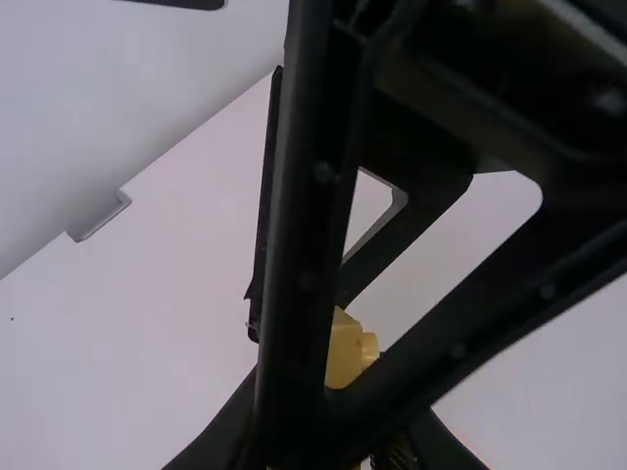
### Does pixel [458, 189] sit beyond the 7.7 inches mark from the camera?
no

### Does pixel [226, 423] sit beyond the 5.3 inches mark from the camera?
no

### Does pixel [158, 356] sit beyond the 16 inches mark from the camera?
no

### Does pixel [105, 317] sit beyond the 28 inches mark from the camera?
no

### Does pixel [411, 188] sit beyond the 3 inches mark from the camera?
yes

### Does pixel [584, 357] sit beyond the 5 inches mark from the camera?
yes

### How far does pixel [124, 279] lie from the point of view of this shot?
13.2 inches

### How far do you reckon pixel [584, 357] is from pixel [105, 317]?
14.1 inches

